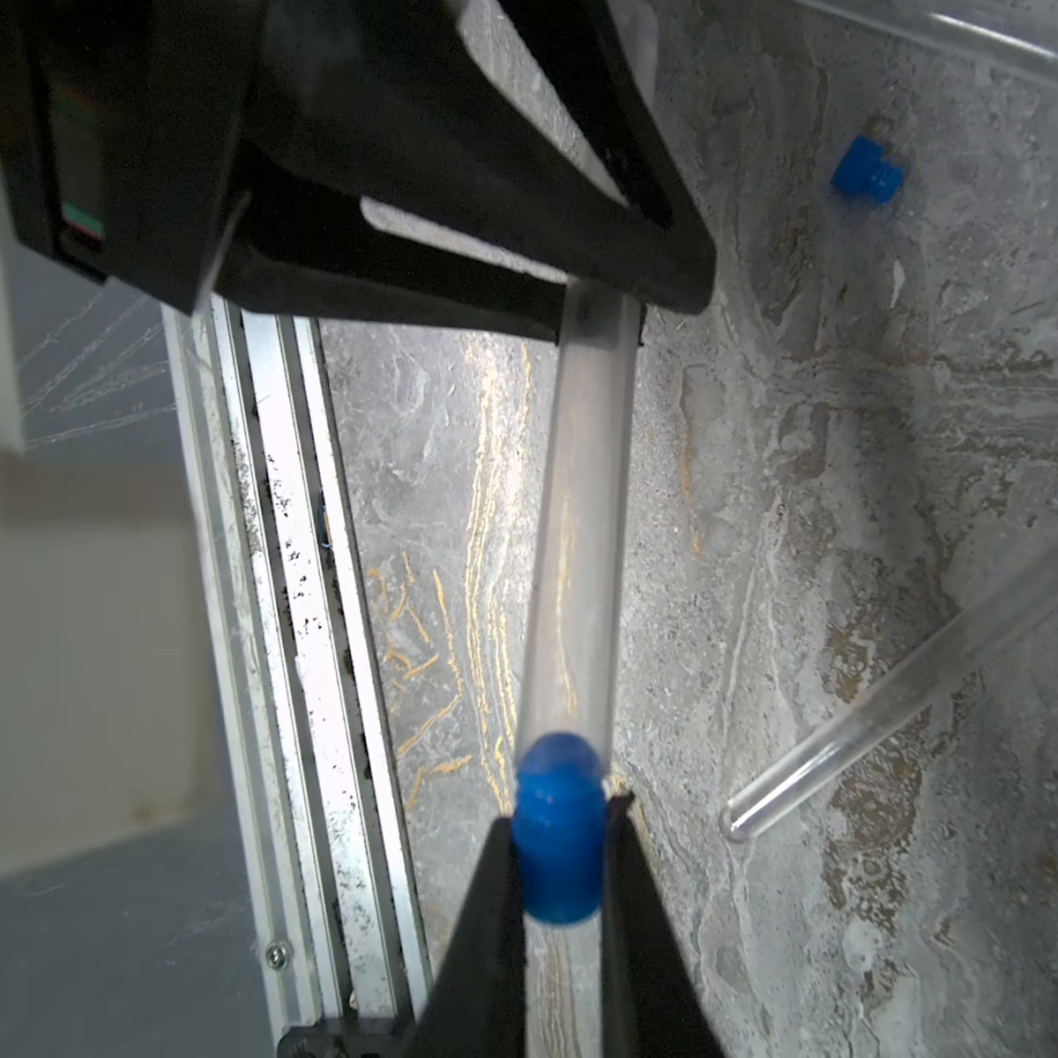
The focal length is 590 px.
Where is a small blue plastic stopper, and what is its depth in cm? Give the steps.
Pixel: (560, 871)
Endpoints: (512, 829), (605, 829)
Size in the image = 605 - 512 = 93 px
Real size ~ 1.3 cm
Depth = focal length * real size / size in the image = 590 * 1.3 / 93 = 8.2 cm
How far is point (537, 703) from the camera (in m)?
0.093
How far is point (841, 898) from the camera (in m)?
0.209
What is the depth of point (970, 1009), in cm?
19.6
